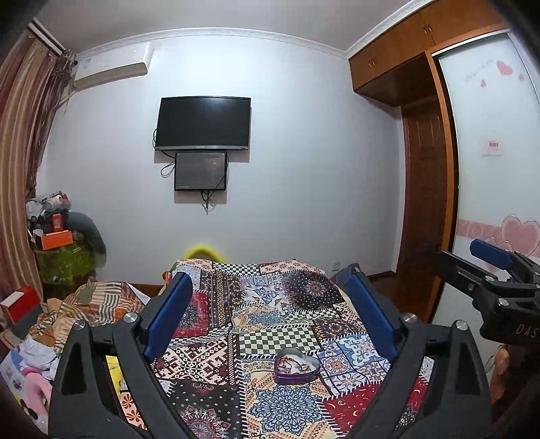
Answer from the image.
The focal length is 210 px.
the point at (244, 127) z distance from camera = 1.49 meters
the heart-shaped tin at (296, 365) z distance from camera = 0.37 meters
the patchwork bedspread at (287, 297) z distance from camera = 0.85 meters
